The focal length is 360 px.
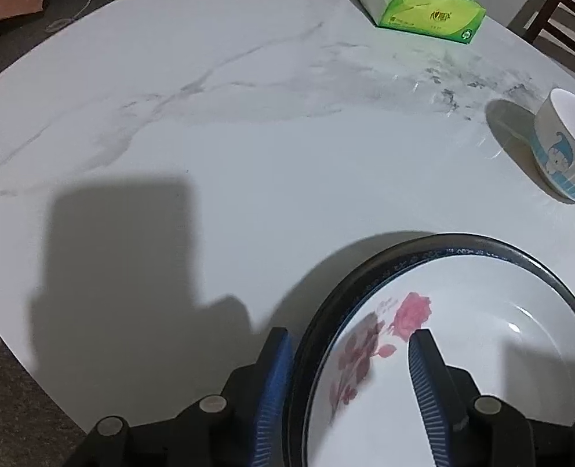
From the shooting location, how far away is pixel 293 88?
256 millimetres

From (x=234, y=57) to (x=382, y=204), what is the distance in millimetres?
174

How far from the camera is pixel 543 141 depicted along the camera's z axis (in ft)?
0.753

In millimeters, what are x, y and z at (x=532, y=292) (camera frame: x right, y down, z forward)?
(129, 32, 155)

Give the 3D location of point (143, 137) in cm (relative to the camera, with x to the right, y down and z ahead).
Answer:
(-9.6, -6.2, 21.5)

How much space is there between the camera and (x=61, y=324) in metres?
0.153

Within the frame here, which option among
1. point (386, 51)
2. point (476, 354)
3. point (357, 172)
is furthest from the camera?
point (386, 51)

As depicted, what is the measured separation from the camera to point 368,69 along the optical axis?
286mm

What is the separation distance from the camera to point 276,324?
16.9 cm

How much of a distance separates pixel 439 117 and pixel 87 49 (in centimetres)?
32.4

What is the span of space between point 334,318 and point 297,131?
0.144 metres

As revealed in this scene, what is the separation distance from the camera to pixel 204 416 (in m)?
0.074

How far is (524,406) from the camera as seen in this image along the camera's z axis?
0.476ft

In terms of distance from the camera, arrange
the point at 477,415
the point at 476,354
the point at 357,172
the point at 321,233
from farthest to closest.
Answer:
1. the point at 357,172
2. the point at 321,233
3. the point at 476,354
4. the point at 477,415

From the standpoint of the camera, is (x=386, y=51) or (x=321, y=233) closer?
(x=321, y=233)

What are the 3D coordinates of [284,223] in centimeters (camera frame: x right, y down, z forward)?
(-0.2, -0.5, 19.7)

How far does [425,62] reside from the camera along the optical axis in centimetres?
31.3

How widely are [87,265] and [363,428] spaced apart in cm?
15.8

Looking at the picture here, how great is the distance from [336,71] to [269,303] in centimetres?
20.5

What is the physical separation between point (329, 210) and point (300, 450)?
0.136 m

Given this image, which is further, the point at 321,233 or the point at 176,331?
the point at 321,233

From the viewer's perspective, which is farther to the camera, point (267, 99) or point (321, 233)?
point (267, 99)

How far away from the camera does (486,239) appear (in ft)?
0.565
